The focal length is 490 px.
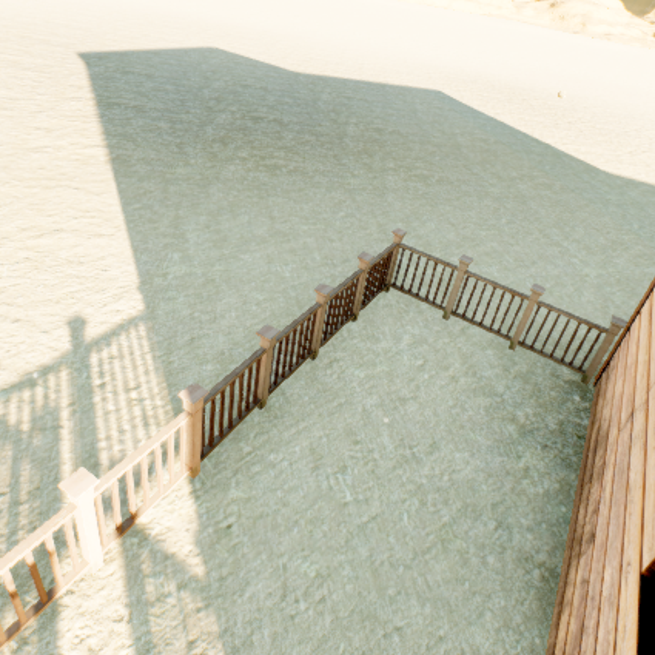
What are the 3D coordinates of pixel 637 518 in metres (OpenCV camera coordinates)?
(2.00, 1.21, 3.25)

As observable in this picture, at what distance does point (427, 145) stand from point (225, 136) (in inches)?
233

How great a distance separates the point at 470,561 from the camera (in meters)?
4.47

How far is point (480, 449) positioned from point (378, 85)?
18483 mm

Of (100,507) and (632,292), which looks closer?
(100,507)

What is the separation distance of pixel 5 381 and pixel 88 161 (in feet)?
19.6

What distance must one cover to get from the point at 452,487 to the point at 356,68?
22.1m

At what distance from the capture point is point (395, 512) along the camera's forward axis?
4.73 meters

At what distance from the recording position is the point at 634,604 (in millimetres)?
2810

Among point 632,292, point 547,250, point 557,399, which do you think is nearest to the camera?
point 557,399

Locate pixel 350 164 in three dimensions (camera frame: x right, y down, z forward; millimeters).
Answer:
(580, -4052, 11739)

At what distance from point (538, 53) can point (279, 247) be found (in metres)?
48.6

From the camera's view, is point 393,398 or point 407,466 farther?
point 393,398

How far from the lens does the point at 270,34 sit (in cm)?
2637

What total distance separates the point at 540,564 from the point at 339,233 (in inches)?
234

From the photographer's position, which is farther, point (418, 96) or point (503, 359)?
point (418, 96)

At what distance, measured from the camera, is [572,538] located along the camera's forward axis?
4.57m

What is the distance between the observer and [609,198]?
12723 mm

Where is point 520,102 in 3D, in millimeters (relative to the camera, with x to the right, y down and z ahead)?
(9138, -10669, 21835)

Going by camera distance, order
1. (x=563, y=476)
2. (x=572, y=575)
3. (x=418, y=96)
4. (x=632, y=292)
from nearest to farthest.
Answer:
1. (x=572, y=575)
2. (x=563, y=476)
3. (x=632, y=292)
4. (x=418, y=96)

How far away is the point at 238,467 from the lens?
486 centimetres

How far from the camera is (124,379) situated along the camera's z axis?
548cm

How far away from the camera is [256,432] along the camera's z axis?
5.20 metres
